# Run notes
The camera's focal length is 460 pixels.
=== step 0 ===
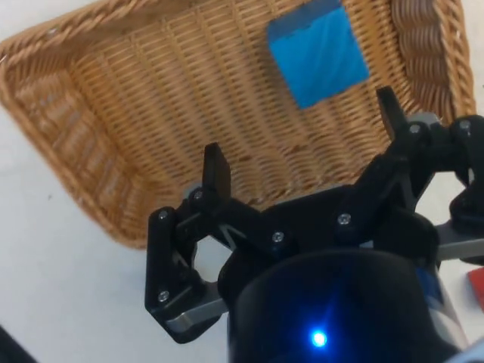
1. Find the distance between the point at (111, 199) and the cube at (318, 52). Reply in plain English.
Straight-line distance, the point at (111, 199) to the cube at (318, 52): 203 mm.
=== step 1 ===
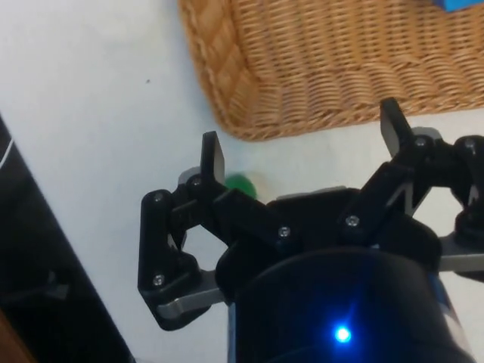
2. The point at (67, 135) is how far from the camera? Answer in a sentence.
The point at (67, 135) lies at roughly 487 mm from the camera.
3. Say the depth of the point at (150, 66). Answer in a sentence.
From the lens, the point at (150, 66) is about 438 mm away.
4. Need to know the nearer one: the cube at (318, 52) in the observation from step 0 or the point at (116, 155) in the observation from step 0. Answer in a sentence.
Comparing the cube at (318, 52) in the observation from step 0 with the point at (116, 155) in the observation from step 0, the nearer to the camera is the cube at (318, 52) in the observation from step 0.
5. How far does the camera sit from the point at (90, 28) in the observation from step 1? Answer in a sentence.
Seen from the camera, the point at (90, 28) in the observation from step 1 lies at a depth of 424 mm.
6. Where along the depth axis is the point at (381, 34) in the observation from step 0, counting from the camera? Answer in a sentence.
The distance from the camera to the point at (381, 34) in the observation from step 0 is 340 mm.
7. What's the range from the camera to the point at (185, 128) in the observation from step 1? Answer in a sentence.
Measured from the camera, the point at (185, 128) in the observation from step 1 is 470 mm away.
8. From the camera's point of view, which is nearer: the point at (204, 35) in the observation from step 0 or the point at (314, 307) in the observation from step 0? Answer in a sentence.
Between the point at (314, 307) in the observation from step 0 and the point at (204, 35) in the observation from step 0, the nearer to the camera turns out to be the point at (314, 307) in the observation from step 0.
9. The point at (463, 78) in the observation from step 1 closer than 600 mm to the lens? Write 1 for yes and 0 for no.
1
